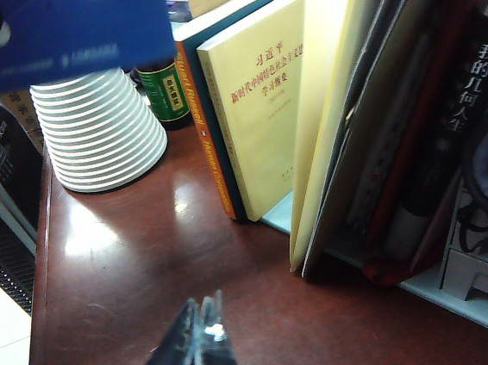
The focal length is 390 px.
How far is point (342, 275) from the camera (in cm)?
37.5
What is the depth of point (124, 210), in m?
0.510
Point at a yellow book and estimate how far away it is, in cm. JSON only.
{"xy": [251, 59], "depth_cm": 34.6}
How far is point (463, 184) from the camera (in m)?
0.259
